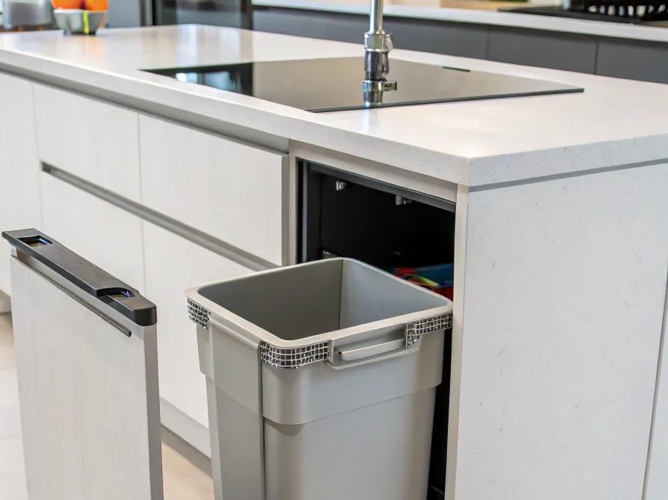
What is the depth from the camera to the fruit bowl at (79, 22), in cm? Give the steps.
Opposite edges: (54, 21), (106, 21)
Actual span across the view ~ 15.9 cm
Apparent span = 106 - 54 = 52 px
Focal length ~ 1020 px
Distance = focal length * actual span / apparent span = 1020 * 15.9 / 52 = 311.9 cm
